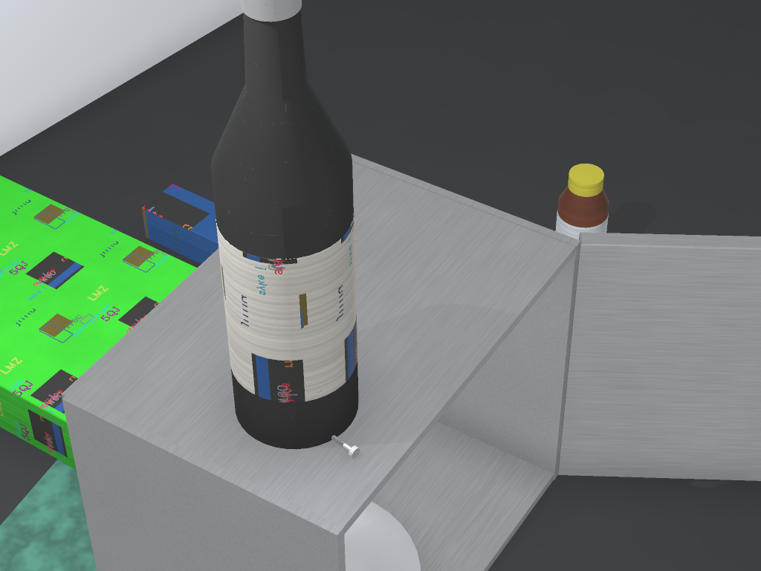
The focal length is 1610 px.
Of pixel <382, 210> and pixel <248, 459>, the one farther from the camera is pixel <382, 210>.
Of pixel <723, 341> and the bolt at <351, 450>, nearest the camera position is the bolt at <351, 450>.
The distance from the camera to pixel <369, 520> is 120.2 centimeters.
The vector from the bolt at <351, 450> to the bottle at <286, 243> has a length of 15.8 centimeters.
